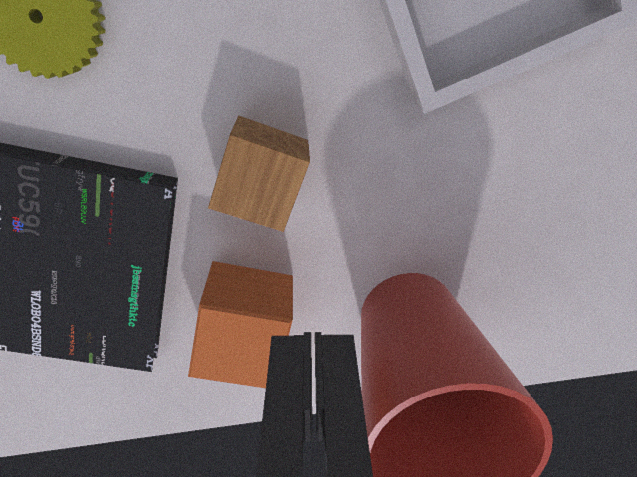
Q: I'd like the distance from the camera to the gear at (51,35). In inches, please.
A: The depth is 8.5 inches.
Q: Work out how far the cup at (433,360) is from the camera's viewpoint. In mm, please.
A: About 207 millimeters.
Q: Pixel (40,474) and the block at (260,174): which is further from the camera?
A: Pixel (40,474) is farther.
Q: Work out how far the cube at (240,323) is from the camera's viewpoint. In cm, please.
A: Its depth is about 24.4 centimeters.
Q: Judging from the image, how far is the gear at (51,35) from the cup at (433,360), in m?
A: About 0.212 meters.
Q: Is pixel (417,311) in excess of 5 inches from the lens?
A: yes
